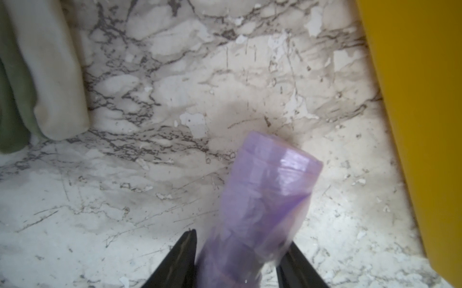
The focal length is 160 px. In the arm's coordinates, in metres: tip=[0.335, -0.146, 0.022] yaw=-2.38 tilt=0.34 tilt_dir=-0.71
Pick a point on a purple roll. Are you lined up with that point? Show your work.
Purple roll: pixel (263, 238)
Going straight down, the gripper lands at: (233, 227)
Error right in the image: about 0.014 m
Error up in the image: about 0.015 m (measured in the arm's xy plane; from this camera angle, the point appears below the landing spot)
Image right, in the arm's axes = (cos(yaw), sin(yaw)) = (cos(-2.38), sin(-2.38)) = (-0.724, -0.690)
Image up, in the arm's axes = (-sin(yaw), cos(yaw)) = (0.690, -0.724)
Move = error right * image right + error up * image up = 0.014 * (-0.724, -0.690) + 0.015 * (0.690, -0.724) = (0.000, -0.021) m
New position = tip + move = (0.335, -0.146) + (0.000, -0.021) = (0.335, -0.167) m
Length of the move = sqrt(0.000^2 + (-0.021)^2) = 0.021 m
Lined up (within 0.02 m)? 0.021 >= 0.02, so no
